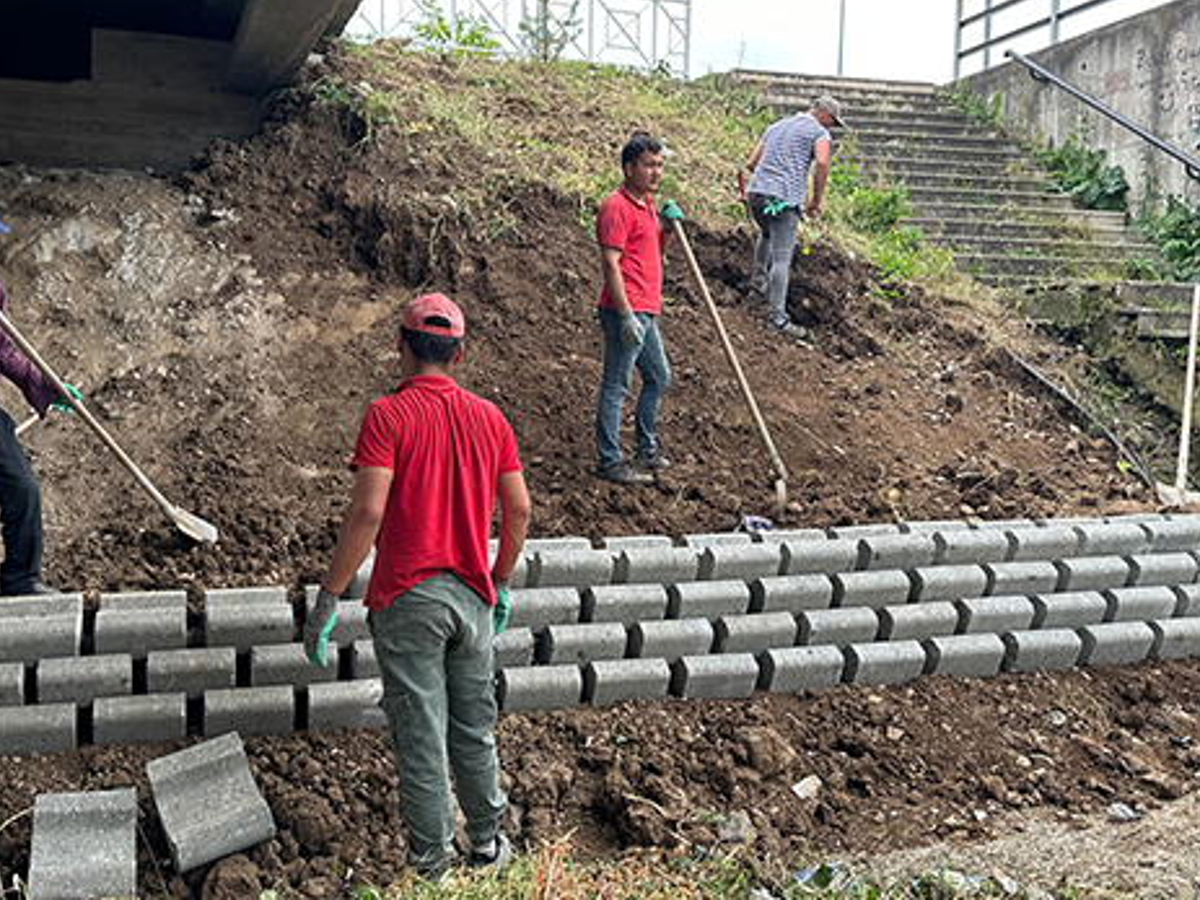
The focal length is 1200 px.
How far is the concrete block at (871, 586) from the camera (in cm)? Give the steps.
Edge pixels: (834, 590), (909, 588)
Physical size: about 32.5 cm
Apparent size = sqrt((909 - 834)^2 + (590 - 588)^2) = 75 px
Distance from the camera = focal length * physical size / apparent size = 1200 * 32.5 / 75 = 520.0 cm
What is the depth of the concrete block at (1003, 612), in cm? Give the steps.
Edge pixels: (963, 616), (1035, 613)
Physical size: about 31.6 cm
Apparent size = sqrt((1035 - 963)^2 + (616 - 613)^2) = 72 px
Distance from the camera = focal length * physical size / apparent size = 1200 * 31.6 / 72 = 526.7 cm
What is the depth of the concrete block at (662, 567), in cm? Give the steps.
Edge pixels: (618, 565), (698, 565)
Physical size: about 33.2 cm
Apparent size = 698 - 618 = 80 px
Distance from the camera = focal length * physical size / apparent size = 1200 * 33.2 / 80 = 498.0 cm
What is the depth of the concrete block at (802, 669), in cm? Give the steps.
Edge pixels: (760, 672), (844, 666)
Physical size: about 34.4 cm
Apparent size = sqrt((844 - 760)^2 + (672 - 666)^2) = 84 px
Distance from the camera = focal length * physical size / apparent size = 1200 * 34.4 / 84 = 491.4 cm
